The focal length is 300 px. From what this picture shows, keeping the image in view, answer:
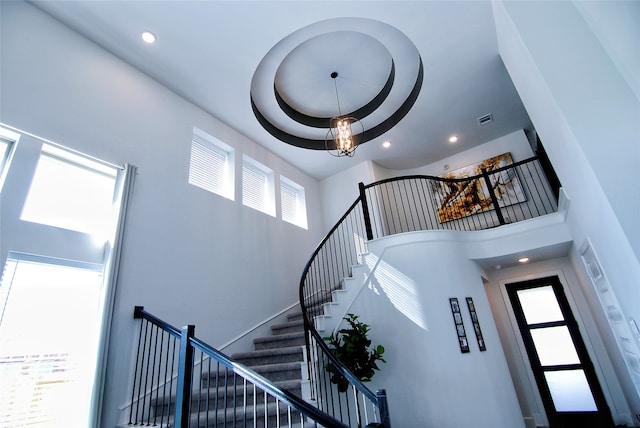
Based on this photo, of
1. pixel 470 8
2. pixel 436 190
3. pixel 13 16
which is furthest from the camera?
pixel 436 190

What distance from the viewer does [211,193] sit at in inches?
187

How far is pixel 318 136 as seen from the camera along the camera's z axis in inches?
252

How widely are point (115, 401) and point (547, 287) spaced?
254 inches

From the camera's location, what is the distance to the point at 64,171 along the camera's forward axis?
3.26m

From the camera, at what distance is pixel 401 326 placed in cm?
436

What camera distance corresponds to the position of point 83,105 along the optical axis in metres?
3.51

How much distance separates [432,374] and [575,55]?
385 cm

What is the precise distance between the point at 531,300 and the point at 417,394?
116 inches

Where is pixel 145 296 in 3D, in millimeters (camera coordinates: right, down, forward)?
(-1991, 941, 3430)

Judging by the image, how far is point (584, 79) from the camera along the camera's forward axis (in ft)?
8.14

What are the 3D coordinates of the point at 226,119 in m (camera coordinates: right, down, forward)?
(-1.66, -1.68, 5.34)

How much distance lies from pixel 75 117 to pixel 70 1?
1.30 metres

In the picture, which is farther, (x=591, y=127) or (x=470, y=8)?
(x=470, y=8)

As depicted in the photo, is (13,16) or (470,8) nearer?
(13,16)

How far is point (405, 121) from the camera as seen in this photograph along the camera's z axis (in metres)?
5.88

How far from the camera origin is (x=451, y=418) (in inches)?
149

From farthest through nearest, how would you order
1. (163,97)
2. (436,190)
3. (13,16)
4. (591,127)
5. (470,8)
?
(436,190) > (163,97) > (470,8) > (13,16) > (591,127)

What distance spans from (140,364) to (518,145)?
24.4ft

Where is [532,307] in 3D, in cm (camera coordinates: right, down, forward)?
(375, 165, 530)

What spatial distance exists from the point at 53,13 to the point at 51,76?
2.70ft

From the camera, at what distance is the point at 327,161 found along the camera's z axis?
6.95m
